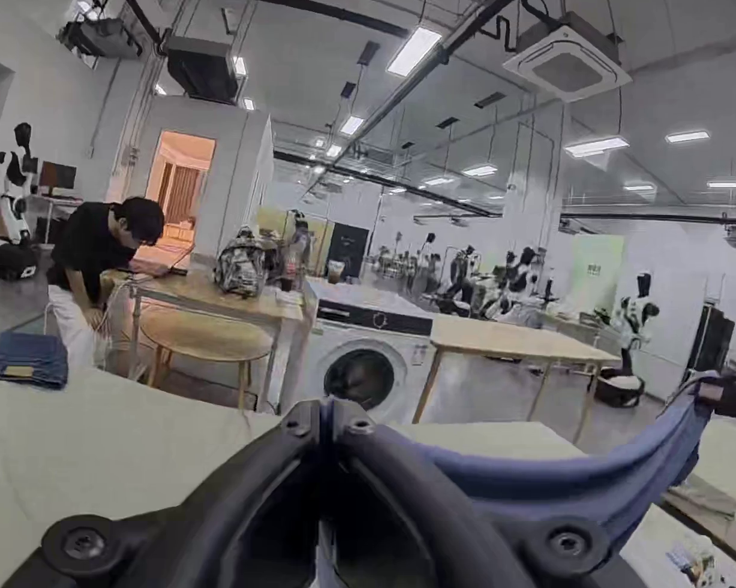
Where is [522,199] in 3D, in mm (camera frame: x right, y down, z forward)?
(3289, -1888, 6598)

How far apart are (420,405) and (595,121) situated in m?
8.08

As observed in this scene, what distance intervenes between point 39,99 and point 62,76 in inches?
25.37

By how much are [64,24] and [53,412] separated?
20.403ft

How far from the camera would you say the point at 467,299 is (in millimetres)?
7383

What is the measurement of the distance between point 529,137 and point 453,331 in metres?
6.36

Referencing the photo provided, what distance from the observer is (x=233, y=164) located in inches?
222.19

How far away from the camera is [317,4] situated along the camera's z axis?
296.1 cm

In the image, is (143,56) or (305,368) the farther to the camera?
(143,56)

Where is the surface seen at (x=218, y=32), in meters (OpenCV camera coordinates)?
(-3.229, -5.866, 5.612)

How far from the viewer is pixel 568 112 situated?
628.5cm

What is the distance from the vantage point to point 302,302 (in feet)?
5.68

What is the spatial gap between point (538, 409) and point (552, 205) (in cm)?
513.4

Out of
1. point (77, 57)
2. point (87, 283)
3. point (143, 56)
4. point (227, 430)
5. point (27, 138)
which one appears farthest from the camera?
point (143, 56)

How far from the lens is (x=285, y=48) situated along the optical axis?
6.27 m

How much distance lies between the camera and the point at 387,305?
5.584 ft

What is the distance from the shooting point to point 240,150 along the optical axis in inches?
222.47

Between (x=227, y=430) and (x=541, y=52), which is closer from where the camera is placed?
(x=227, y=430)

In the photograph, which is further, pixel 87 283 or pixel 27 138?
pixel 27 138

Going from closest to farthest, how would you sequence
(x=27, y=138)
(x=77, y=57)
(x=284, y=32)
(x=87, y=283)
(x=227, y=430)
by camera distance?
(x=227, y=430)
(x=87, y=283)
(x=27, y=138)
(x=77, y=57)
(x=284, y=32)

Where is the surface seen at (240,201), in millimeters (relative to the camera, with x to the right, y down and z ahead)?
(-2346, -1711, 5862)

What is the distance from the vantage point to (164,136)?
5.27m

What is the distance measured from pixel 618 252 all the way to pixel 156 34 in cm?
778.3
